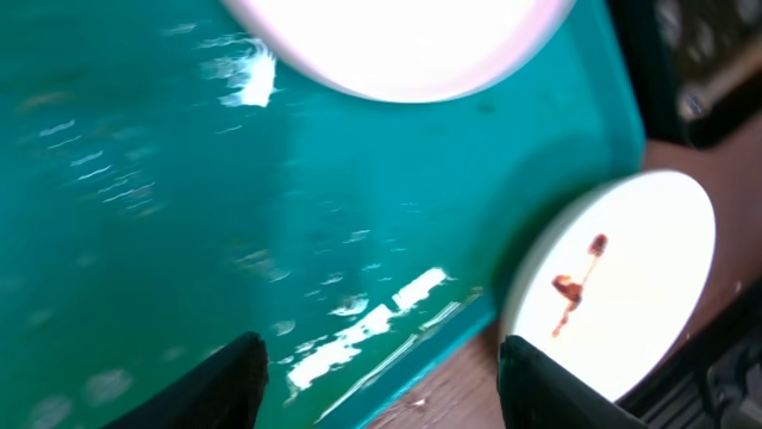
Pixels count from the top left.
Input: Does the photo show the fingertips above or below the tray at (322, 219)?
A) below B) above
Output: A
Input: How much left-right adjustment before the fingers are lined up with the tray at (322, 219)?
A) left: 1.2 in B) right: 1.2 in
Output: A
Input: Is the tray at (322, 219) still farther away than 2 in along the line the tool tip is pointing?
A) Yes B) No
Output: A
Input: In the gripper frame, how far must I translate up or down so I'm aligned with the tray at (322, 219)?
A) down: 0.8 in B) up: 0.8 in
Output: A
